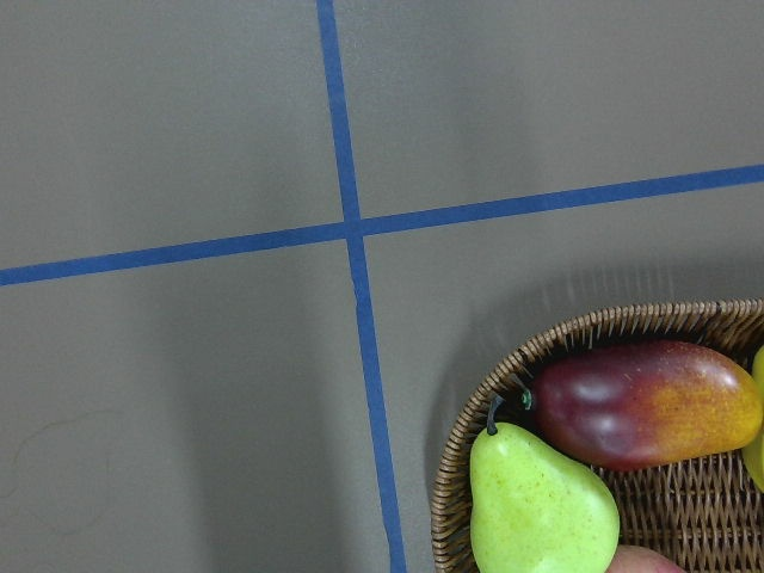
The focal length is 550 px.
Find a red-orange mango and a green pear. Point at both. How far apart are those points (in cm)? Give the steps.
Red-orange mango: at (645, 400), depth ≈ 26.7 cm
Green pear: at (537, 500), depth ≈ 26.3 cm
Difference in the image plane ≈ 7.1 cm
Depth difference = 26.7 − 26.3 = 0.4 cm
Straight-line distance = √(difference in the image plane² + depth difference²) = √(7.1² + 0.4²) = 7.1 cm
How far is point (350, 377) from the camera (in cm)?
33.7
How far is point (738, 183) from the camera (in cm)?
32.6
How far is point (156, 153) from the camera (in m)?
0.338
